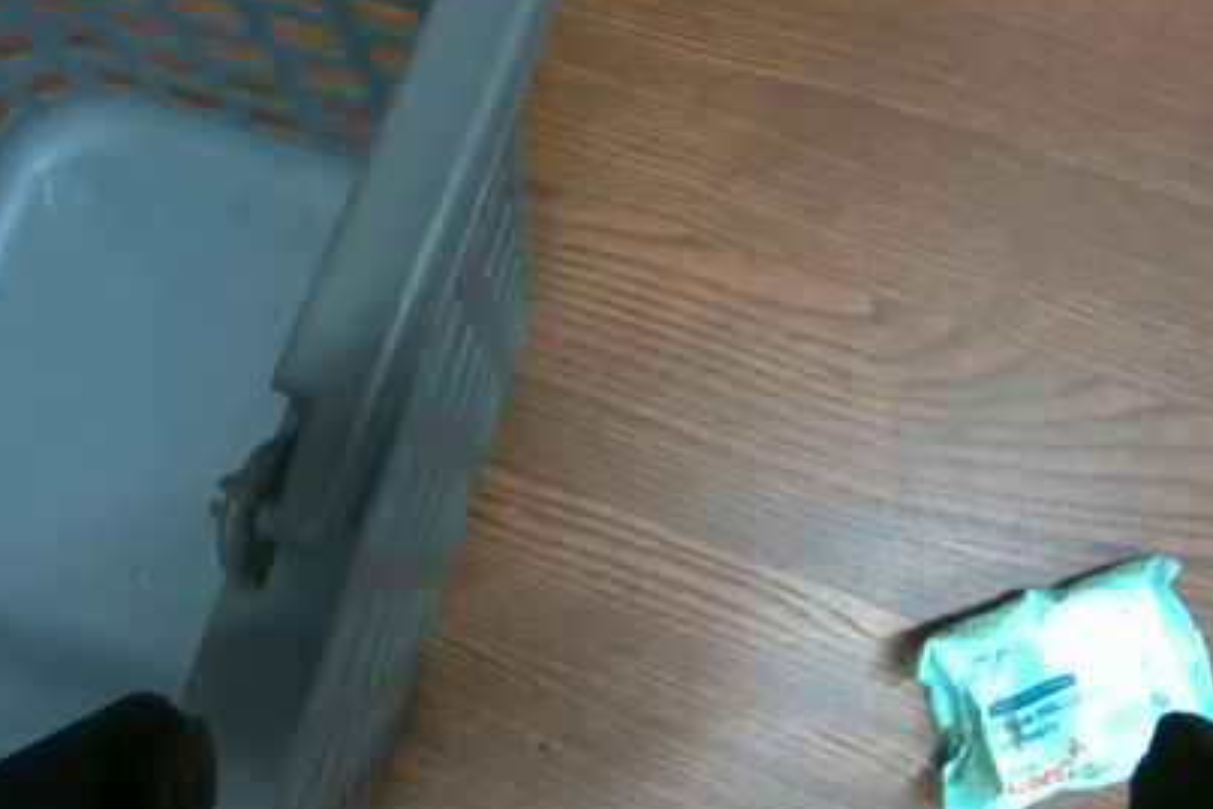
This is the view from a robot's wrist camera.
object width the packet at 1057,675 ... 0.075 m
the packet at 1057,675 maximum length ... 0.106 m
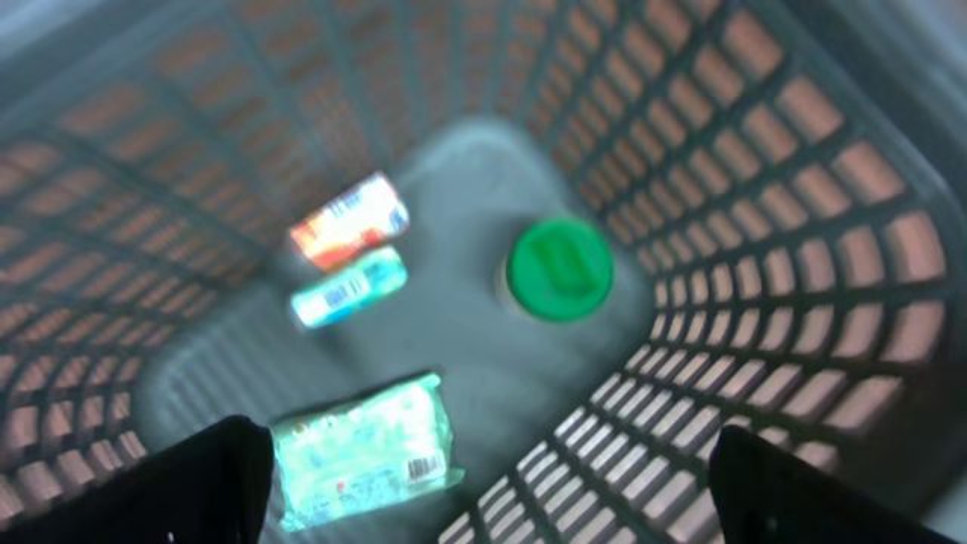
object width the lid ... 0.067 m
